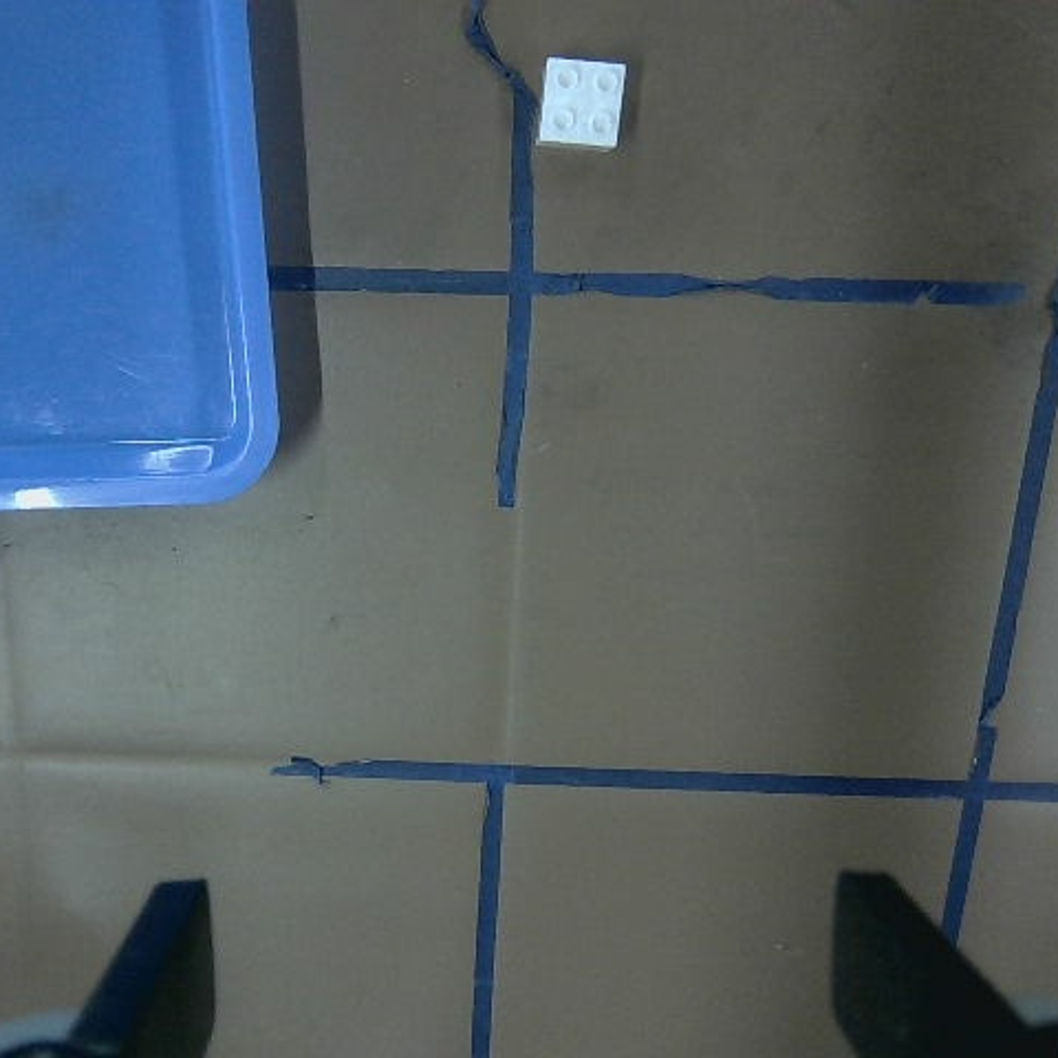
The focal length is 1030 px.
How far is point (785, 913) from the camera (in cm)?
53.2
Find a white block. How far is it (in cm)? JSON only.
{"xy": [580, 111], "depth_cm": 41.7}
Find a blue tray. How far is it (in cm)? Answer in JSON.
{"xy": [3, 298], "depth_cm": 46.4}
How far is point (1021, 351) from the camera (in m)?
0.456
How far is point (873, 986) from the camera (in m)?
0.132
